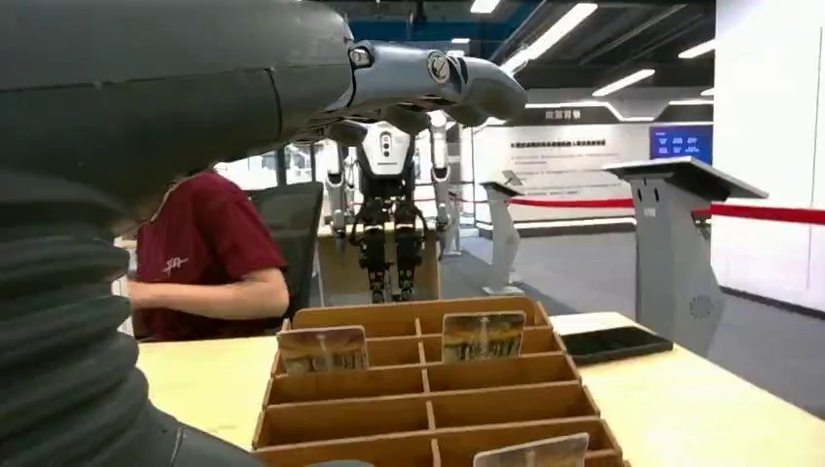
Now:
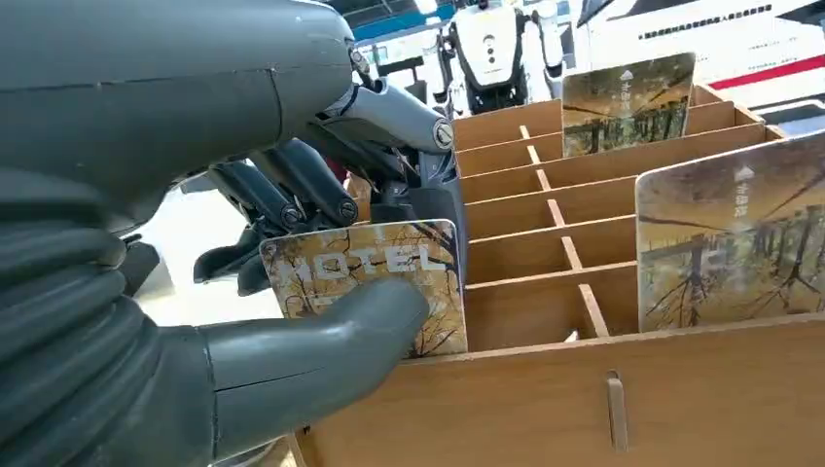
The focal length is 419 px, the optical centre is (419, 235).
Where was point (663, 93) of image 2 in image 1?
[506, 331]
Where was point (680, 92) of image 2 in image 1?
[517, 331]
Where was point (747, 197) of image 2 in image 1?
[532, 464]
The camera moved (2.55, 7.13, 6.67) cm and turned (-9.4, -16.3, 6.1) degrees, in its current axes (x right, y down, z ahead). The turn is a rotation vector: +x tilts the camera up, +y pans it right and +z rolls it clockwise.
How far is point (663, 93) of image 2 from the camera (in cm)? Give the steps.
Match in image 1: (506, 331)
Lens distortion: small
Without the rotation = (506, 331) rotated by (9.4, 16.3, -6.1) degrees = (646, 250)
Shift in y = 250 − 93 = 157 px
Pixels from centre = 250 − 235 = 15 px
Depth = (focal length × move down − pixels from centre × move ahead) ÷ shift = (419 × 7.13 − 15 × 6.67) ÷ 157 = (2987.47 − 100.05) ÷ 157 = 2887.42 ÷ 157 = 18.4 cm
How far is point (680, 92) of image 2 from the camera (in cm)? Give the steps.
Match in image 1: (517, 331)
Lens distortion: small
Without the rotation = (517, 331) rotated by (9.4, 16.3, -6.1) degrees = (659, 249)
Shift in y = 249 − 92 = 157 px
Pixels from centre = 249 − 235 = 14 px
Depth = (focal length × move down − pixels from centre × move ahead) ÷ shift = (419 × 7.13 − 14 × 6.67) ÷ 157 = (2987.47 − 93.38) ÷ 157 = 2894.09 ÷ 157 = 18.4 cm
